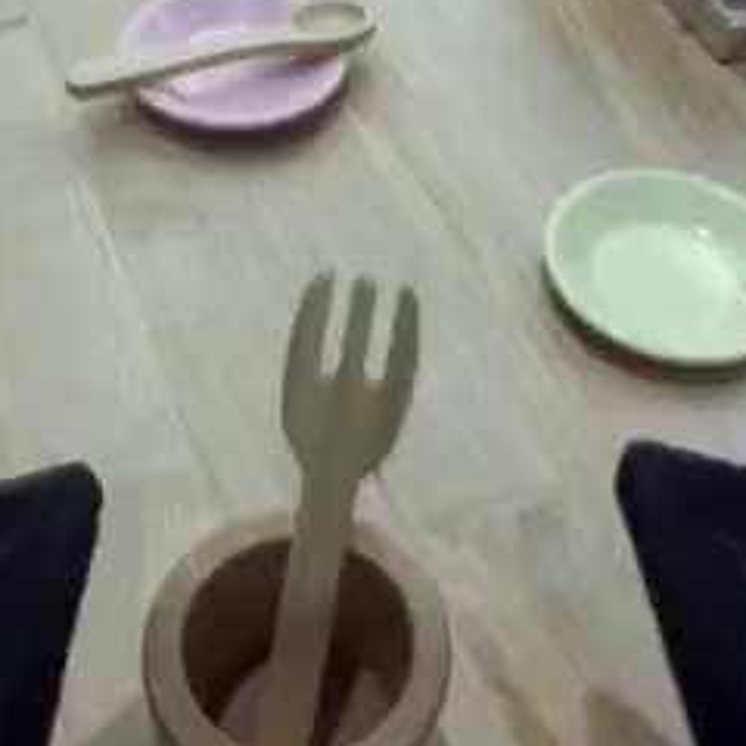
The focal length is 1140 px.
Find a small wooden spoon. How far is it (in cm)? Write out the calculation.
Location: (327, 29)
Edge pixels: (70, 72), (373, 19)
Apparent span = sqrt((373 - 70)^2 + (72 - 19)^2) = 308 px
True span ≈ 10.9 cm
Depth = focal length * true span / apparent span = 1140 * 10.9 / 308 = 40.3 cm
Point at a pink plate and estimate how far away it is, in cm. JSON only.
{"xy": [253, 94], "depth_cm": 39.1}
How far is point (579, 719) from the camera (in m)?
0.268
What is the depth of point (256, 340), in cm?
33.2
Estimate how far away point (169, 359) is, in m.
0.326
